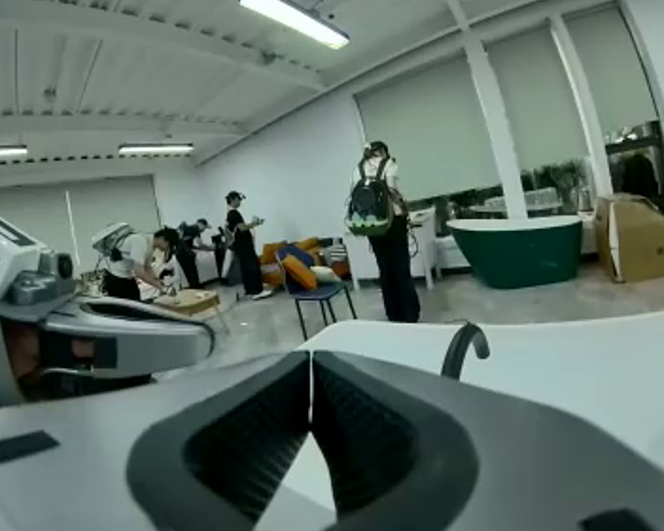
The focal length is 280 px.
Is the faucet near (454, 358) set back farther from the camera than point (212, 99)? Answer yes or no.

no

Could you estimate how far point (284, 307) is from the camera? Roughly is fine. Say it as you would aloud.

three hundred thirty-one centimetres

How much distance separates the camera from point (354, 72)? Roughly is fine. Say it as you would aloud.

two hundred eighty-one centimetres

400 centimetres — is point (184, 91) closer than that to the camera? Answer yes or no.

yes

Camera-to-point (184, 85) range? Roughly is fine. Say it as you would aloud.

two hundred fifty-one centimetres

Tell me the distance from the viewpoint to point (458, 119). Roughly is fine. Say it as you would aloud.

two hundred seventy-six centimetres

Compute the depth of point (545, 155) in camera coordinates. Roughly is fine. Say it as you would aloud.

two hundred forty-two centimetres

